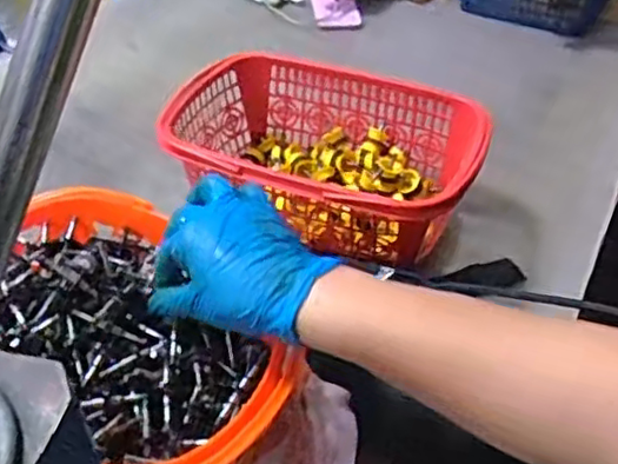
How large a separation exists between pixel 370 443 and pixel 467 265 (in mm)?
233

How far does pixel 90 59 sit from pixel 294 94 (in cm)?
25.9

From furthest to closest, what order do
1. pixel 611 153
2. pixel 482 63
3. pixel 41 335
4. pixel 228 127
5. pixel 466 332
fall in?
1. pixel 482 63
2. pixel 611 153
3. pixel 228 127
4. pixel 41 335
5. pixel 466 332

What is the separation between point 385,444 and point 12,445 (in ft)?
1.292

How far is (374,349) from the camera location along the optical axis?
1.306 ft

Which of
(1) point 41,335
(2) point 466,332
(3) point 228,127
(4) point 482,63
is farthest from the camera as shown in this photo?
(4) point 482,63

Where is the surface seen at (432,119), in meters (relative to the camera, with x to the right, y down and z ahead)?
(0.120, -0.109, 0.715)

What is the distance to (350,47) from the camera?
104.0 cm

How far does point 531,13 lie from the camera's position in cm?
102.7

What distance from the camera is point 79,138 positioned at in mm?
772

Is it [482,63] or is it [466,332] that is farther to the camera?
[482,63]

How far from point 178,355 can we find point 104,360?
0.155 ft

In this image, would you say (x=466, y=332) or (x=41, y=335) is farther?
(x=41, y=335)

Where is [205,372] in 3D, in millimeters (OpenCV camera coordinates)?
(-67, 91, 476)

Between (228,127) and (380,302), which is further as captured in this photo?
(228,127)

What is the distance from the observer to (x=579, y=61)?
97.9 centimetres

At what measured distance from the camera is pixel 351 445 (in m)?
0.507

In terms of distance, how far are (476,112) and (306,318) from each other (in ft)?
1.146

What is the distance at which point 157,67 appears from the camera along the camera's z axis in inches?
37.09

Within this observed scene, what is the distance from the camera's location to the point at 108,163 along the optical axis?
2.551 feet

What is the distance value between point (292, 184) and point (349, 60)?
1.608 feet

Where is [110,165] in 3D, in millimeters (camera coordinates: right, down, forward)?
(-212, -71, 777)

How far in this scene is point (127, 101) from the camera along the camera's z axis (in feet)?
2.788
